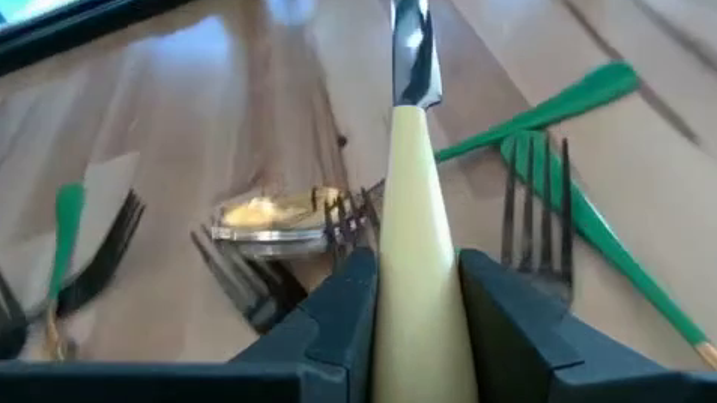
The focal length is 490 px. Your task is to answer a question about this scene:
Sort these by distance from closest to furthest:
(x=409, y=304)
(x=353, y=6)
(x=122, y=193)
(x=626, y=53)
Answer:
(x=409, y=304) < (x=626, y=53) < (x=122, y=193) < (x=353, y=6)

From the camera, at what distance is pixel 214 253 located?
23.3 centimetres

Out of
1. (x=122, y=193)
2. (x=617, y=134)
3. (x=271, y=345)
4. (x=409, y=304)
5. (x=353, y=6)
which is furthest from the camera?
(x=353, y=6)

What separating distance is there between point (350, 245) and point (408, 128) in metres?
0.088

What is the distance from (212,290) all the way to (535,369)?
17.8 cm

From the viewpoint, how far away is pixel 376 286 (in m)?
0.095

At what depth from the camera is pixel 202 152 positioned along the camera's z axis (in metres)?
0.295

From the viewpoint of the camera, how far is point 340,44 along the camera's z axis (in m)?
0.331

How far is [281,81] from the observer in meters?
0.321

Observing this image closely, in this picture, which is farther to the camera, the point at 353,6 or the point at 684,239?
the point at 353,6

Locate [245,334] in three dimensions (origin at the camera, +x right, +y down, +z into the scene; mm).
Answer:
(-45, 53, 198)

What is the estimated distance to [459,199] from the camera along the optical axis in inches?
8.25

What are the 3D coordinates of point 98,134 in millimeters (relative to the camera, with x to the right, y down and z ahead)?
(-186, -48, 351)

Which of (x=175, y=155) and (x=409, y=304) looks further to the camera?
(x=175, y=155)

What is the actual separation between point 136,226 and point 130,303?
51mm

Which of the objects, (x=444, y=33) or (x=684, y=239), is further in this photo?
(x=444, y=33)

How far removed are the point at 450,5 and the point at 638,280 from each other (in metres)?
0.228

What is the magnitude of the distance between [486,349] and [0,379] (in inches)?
2.72

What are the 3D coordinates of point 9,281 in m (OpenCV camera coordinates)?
(-0.189, 0.044, 0.268)

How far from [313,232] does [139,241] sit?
111mm

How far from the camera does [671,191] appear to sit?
7.07 inches

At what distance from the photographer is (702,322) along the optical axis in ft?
0.483

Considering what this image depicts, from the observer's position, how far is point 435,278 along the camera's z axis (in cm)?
9.6
